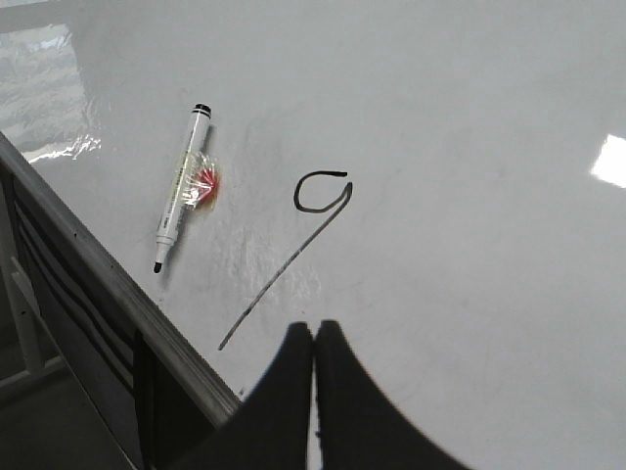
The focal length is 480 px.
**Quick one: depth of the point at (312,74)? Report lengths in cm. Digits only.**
37.9

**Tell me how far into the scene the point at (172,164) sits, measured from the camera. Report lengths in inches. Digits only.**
16.5

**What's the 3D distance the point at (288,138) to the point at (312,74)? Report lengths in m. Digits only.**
0.056

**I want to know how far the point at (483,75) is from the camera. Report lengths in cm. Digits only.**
31.0

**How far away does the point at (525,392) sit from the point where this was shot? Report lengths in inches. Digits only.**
9.4

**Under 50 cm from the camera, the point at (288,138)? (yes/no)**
Yes

